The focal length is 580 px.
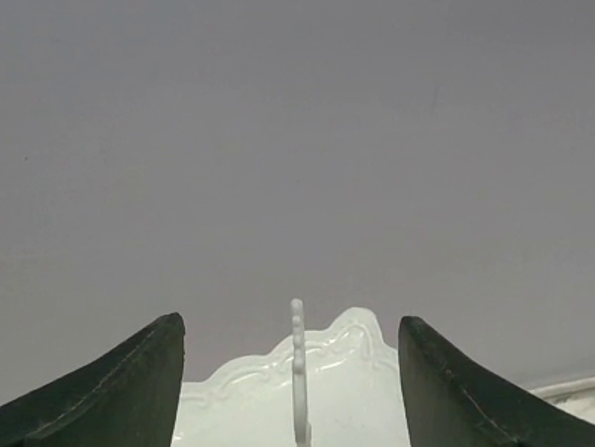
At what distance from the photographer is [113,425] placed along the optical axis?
0.315 feet

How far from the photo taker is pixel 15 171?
0.345 meters

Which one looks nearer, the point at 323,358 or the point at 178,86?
the point at 323,358

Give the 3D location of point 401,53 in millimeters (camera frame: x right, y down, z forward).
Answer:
(64, -103, 354)

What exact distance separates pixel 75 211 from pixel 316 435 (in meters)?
0.214

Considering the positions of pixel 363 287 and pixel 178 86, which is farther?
pixel 363 287

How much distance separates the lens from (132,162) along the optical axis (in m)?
0.357

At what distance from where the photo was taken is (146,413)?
11.4 cm

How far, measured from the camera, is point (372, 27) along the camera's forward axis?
341 mm

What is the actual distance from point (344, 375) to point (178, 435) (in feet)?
0.266

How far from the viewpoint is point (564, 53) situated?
14.84 inches

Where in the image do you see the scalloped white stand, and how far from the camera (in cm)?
(235,444), 24.8 cm

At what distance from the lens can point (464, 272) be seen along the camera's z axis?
0.474m

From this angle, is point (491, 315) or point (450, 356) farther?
point (491, 315)

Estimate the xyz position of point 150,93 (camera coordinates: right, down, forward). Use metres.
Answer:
(-0.084, -0.074, 0.336)

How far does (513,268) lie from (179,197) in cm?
28.6

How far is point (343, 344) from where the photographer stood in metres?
0.283

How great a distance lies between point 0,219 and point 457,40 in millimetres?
302
